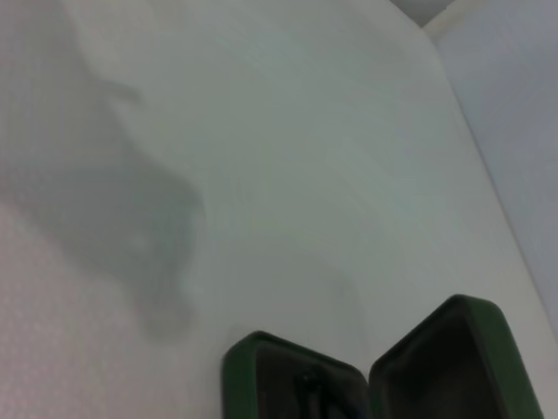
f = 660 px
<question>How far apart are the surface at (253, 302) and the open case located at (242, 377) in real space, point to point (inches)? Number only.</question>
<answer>1.7</answer>
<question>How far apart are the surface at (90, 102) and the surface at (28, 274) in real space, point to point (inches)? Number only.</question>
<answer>3.2</answer>
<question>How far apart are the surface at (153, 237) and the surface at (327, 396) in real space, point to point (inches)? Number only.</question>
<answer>3.4</answer>
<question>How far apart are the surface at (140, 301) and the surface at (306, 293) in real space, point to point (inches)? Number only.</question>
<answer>3.5</answer>
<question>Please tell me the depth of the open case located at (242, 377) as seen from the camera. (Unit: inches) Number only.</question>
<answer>8.5</answer>
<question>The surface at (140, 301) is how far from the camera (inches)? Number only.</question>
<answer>8.4</answer>
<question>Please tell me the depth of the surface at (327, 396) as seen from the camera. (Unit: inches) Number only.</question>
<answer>9.4</answer>
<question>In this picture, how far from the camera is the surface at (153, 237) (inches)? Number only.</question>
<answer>9.2</answer>
